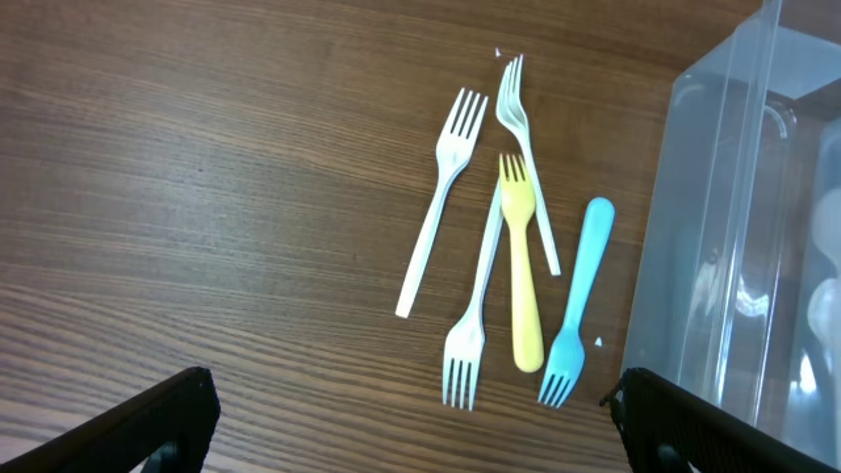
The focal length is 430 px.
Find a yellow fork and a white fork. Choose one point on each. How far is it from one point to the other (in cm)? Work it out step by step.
Yellow fork: pixel (515, 183), depth ≈ 31.5 cm
White fork: pixel (456, 142), depth ≈ 31.8 cm
Gap in the image plane ≈ 5.3 cm
Depth gap = 31.8 − 31.5 = 0.3 cm
Straight-line distance = √(gap in the image plane² + depth gap²) = √(5.3² + 0.3²) = 5.3 cm
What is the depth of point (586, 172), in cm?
32.5
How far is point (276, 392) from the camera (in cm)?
28.7
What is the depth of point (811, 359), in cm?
31.8
